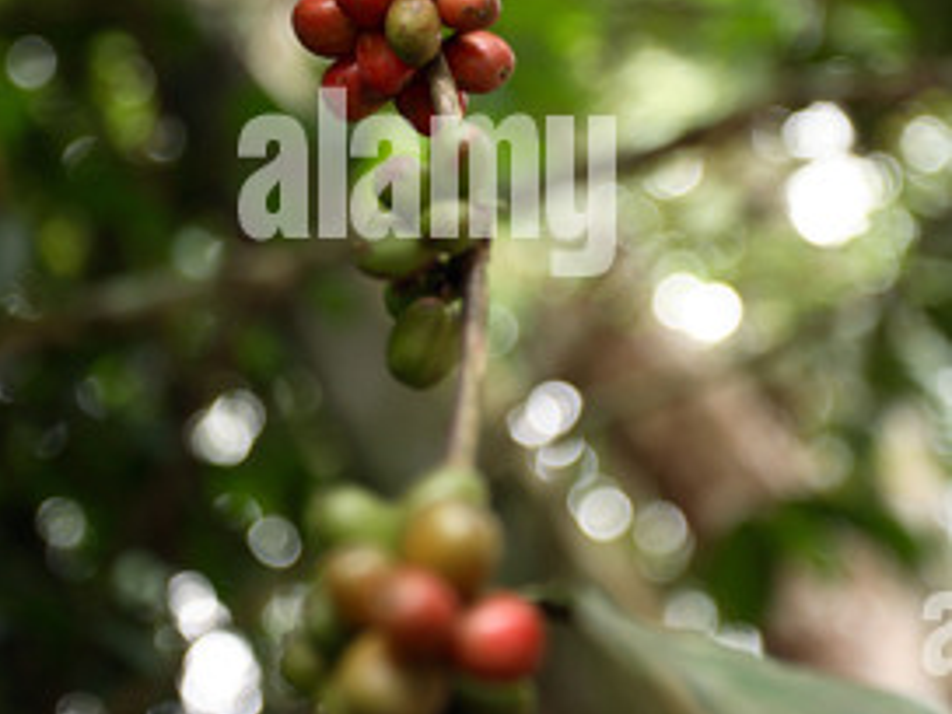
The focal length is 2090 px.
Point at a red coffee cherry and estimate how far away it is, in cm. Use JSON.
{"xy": [418, 614], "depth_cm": 25.4}
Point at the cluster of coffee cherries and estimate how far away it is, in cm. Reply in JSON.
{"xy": [414, 621], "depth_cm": 25.4}
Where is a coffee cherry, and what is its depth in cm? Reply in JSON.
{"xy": [386, 691], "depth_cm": 25.4}
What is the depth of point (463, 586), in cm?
26.1
